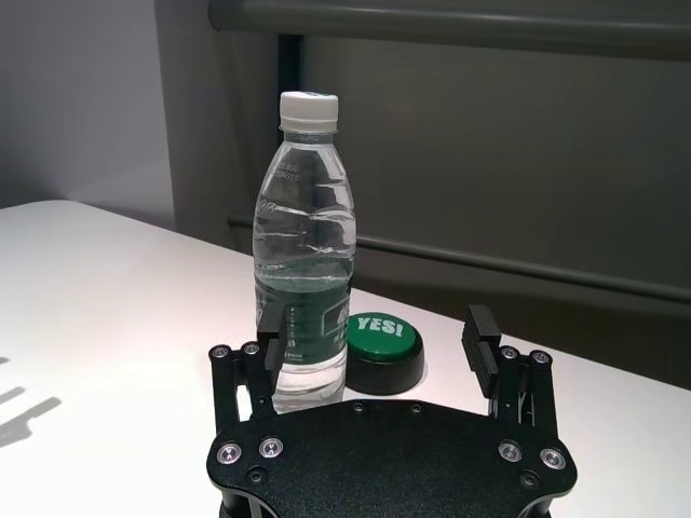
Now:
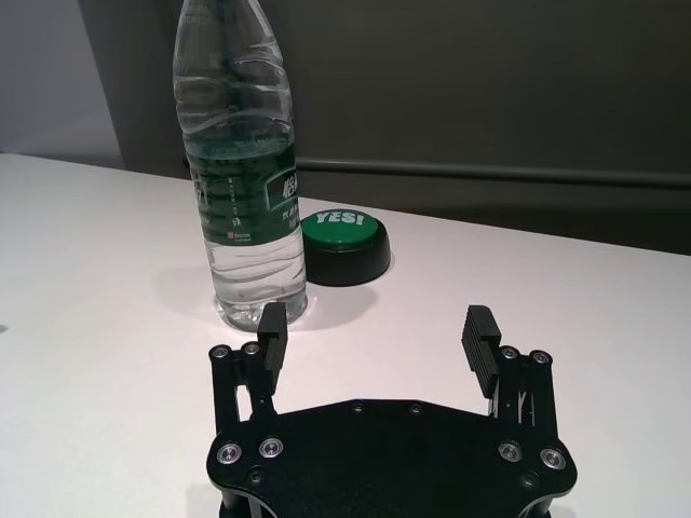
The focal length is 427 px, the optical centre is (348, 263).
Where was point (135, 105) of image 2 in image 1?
[193, 169]
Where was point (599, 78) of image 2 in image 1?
[640, 188]
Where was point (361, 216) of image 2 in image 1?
[400, 325]
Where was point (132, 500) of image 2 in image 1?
out of view
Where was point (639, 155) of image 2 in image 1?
[677, 267]
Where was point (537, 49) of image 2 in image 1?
[579, 154]
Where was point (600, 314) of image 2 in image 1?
[638, 464]
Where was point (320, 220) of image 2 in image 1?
[361, 326]
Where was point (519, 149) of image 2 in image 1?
[555, 245]
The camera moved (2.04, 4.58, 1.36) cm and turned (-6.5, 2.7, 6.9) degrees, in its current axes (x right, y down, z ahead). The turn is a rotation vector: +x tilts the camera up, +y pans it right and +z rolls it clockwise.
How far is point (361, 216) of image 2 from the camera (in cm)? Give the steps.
In image 1: (400, 325)
Lens distortion: small
Without the rotation = (400, 325) rotated by (6.5, -2.7, -6.9) degrees = (383, 271)
Disparity in y = 271 - 216 = 55 px
Pixels from centre = 271 - 263 = 8 px
Depth = (focal length * move down - pixels from centre * move ahead) / disparity = (427 * 4.58 - 8 * 1.36) / 55 = (1955.66 - 10.88) / 55 = 1944.78 / 55 = 35.4 cm
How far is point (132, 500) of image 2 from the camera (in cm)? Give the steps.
In image 1: out of view, so can't triangulate
Depth by eye ≈ 19.3 cm
